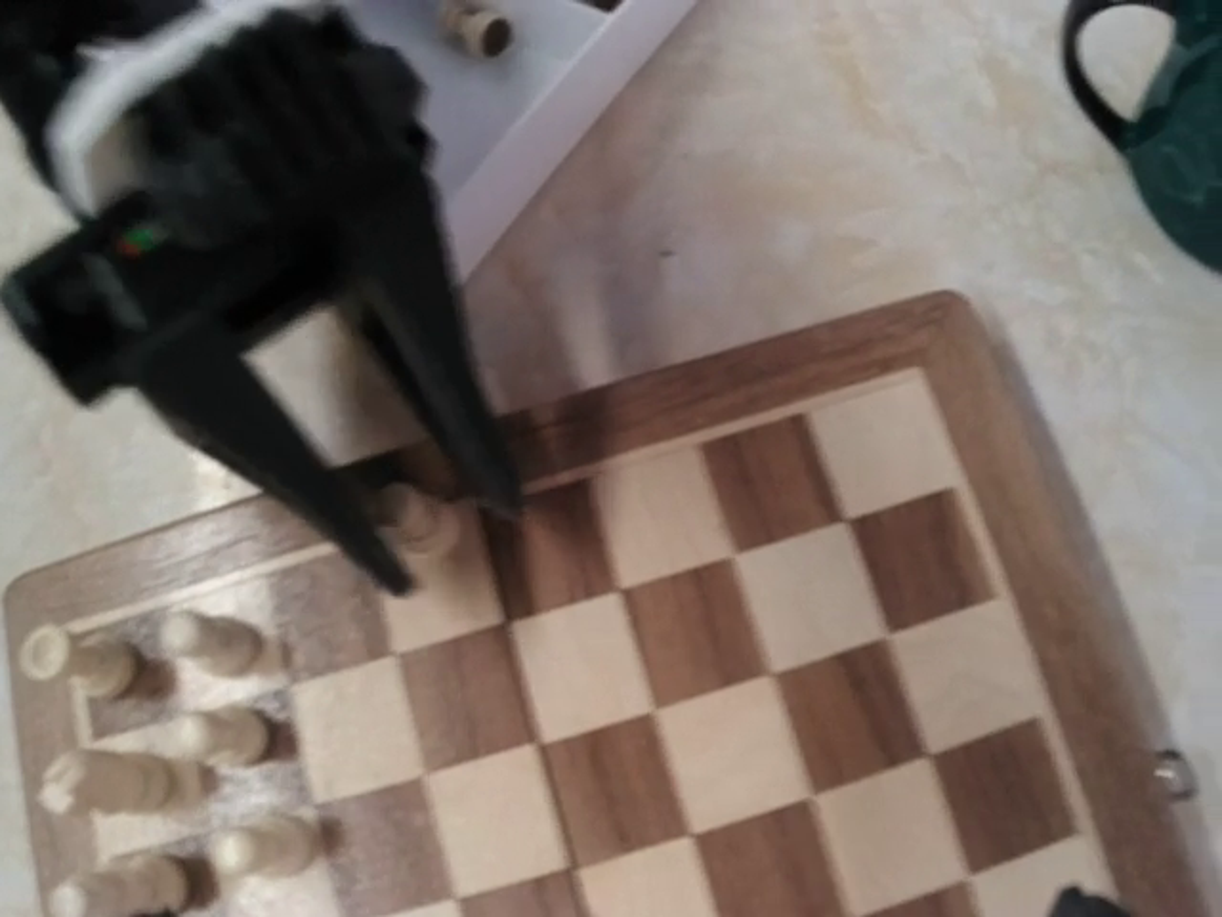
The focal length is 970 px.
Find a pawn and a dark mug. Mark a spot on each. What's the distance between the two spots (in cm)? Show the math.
Pawn: at (222, 644), depth ≈ 22.9 cm
Dark mug: at (1169, 144), depth ≈ 26.0 cm
Difference across the image ≈ 29.9 cm
Depth difference = 26.0 - 22.9 = 3.1 cm
Total distance = √(difference across the image² + depth difference²) = √(29.9² + 3.1²) = 30.1 cm
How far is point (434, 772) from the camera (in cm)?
22.9
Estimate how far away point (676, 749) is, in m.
0.226
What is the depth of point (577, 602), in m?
0.239
